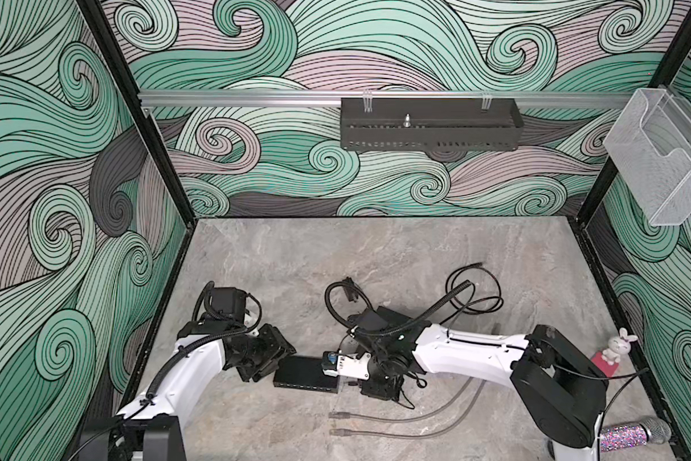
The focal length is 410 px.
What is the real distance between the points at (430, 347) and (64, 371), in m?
0.680
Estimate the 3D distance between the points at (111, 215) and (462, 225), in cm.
91.2
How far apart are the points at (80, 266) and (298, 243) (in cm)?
52.7
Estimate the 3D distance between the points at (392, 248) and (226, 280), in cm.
46.2
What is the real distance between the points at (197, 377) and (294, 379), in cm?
37.0
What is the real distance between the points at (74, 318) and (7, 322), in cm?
15.2
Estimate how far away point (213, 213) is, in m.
1.278
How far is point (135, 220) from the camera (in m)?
1.011
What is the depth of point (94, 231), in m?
0.859
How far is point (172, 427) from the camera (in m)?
0.429
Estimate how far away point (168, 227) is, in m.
1.178
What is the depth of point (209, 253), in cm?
116.6
